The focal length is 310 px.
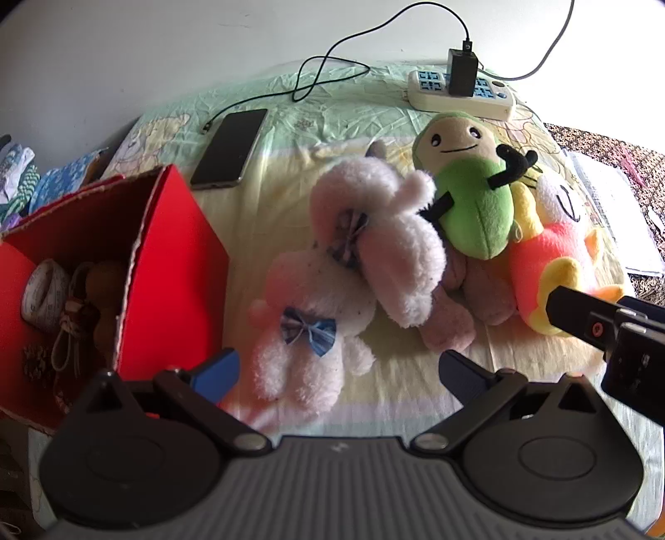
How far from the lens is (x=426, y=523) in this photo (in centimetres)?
3.7

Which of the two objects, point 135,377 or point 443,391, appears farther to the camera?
point 443,391

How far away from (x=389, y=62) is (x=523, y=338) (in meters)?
0.543

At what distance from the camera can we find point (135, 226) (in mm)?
235

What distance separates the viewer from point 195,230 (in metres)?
0.226

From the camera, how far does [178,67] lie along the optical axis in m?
0.446

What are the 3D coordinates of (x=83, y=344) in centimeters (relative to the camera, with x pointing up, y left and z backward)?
(-7.5, 27.9, -23.9)

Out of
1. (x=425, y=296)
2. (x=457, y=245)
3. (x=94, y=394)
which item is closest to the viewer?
(x=94, y=394)

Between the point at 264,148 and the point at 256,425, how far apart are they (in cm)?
33.4

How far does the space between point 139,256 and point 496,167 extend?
0.239 m

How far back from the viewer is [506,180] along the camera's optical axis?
0.181 metres

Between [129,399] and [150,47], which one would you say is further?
[150,47]

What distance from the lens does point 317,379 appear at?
204mm

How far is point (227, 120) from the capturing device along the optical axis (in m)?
0.416

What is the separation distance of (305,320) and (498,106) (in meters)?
0.412

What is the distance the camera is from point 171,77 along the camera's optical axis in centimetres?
46.1

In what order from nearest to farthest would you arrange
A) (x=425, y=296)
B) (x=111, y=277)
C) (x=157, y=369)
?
(x=157, y=369) < (x=425, y=296) < (x=111, y=277)

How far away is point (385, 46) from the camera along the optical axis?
0.463 metres

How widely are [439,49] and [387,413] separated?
0.619 meters

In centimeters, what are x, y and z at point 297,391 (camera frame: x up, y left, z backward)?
(-8.0, 3.1, -20.1)

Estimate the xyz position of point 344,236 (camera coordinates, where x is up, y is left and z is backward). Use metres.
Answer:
(0.026, -0.001, -0.207)

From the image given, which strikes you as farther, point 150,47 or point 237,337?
point 150,47

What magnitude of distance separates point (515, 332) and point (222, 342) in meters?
0.264
